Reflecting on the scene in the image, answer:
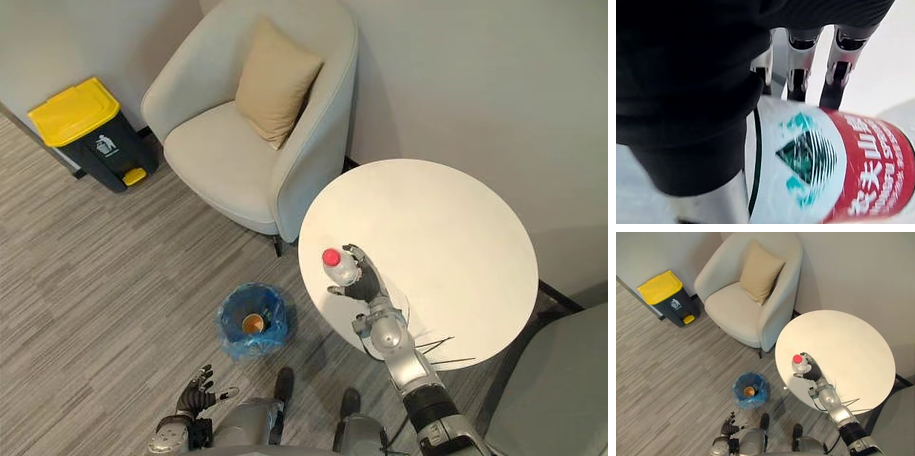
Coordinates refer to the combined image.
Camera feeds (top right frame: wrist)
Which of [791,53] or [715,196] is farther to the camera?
[791,53]

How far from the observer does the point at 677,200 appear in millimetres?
62

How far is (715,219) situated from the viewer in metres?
0.069

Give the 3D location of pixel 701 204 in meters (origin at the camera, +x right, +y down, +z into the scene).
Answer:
(-0.019, 0.028, 0.064)

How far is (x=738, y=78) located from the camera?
5.9 centimetres

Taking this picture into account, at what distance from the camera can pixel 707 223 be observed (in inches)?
2.66

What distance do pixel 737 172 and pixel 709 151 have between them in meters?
0.019

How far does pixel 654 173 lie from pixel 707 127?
0.070ft

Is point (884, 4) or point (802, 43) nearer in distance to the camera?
point (884, 4)

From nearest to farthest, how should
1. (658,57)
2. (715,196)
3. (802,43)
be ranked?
(658,57)
(715,196)
(802,43)

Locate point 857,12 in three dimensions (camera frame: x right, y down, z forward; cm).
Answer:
(3.4, -3.6, 8.8)

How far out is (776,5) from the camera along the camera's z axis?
0.062 meters

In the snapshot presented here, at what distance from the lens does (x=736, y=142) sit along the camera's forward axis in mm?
69

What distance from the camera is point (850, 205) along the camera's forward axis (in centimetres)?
11.4

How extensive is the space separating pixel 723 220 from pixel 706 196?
14 mm

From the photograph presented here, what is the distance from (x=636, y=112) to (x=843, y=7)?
0.074 meters

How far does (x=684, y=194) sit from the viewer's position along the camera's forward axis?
61 millimetres

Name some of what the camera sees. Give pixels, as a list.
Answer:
- bottle [850,174]
